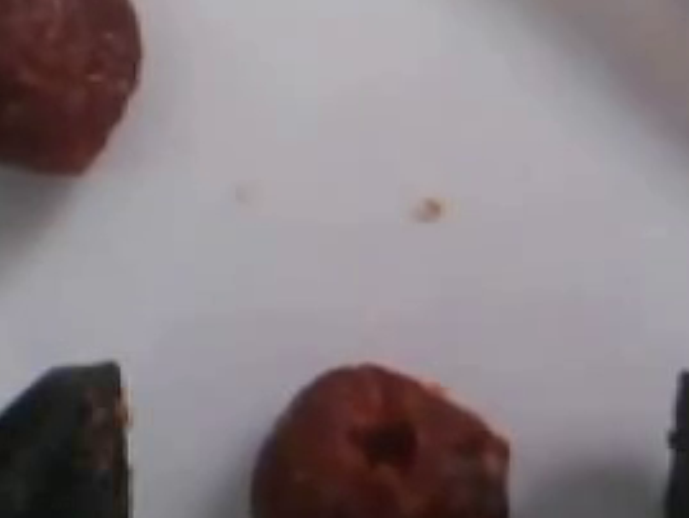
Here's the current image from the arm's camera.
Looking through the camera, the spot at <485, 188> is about 13 centimetres away.
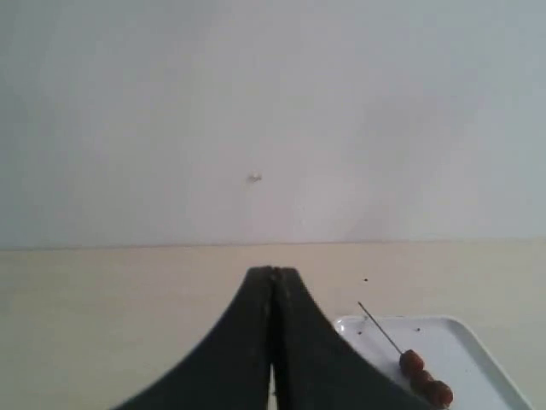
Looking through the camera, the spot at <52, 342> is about 48 centimetres away.
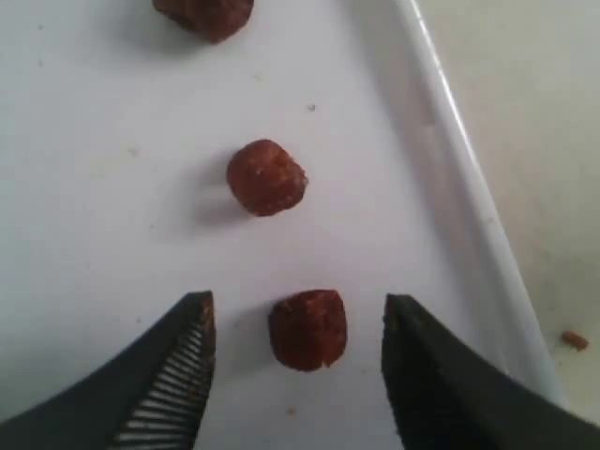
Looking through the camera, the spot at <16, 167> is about 15 centimetres away.
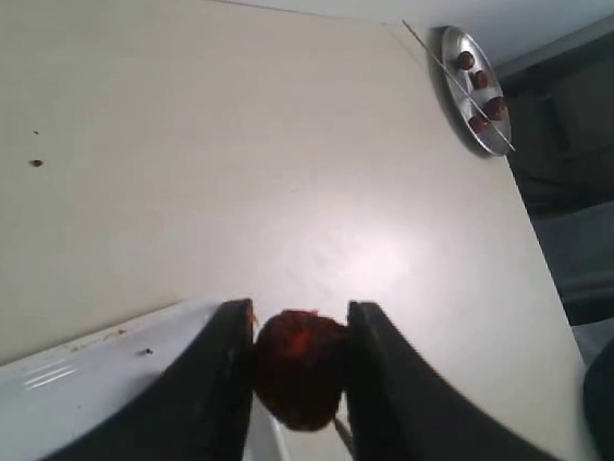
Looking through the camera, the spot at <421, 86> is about 68 centimetres away.
